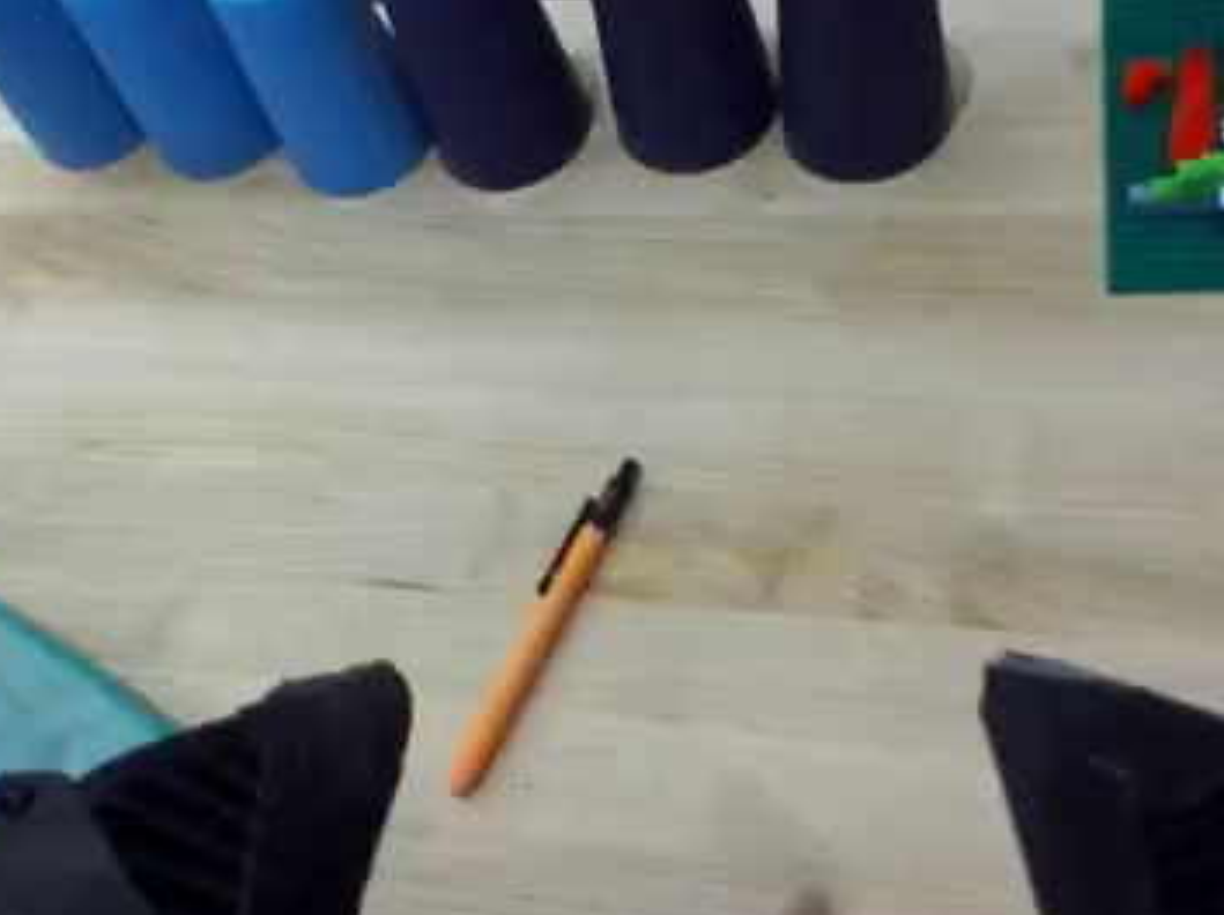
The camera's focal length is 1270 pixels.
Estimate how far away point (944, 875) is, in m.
0.421
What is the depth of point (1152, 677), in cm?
43.3
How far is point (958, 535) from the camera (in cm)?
46.7
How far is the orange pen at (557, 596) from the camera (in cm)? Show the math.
Actual size ≈ 14.4 cm
Edge pixels: (458, 796), (625, 461)
Size in pixels = √((625 - 458)² + (796 - 461)²) = 374 px
Depth = focal length · actual size / size in pixels = 1270 · 14.4 / 374 = 48.9 cm
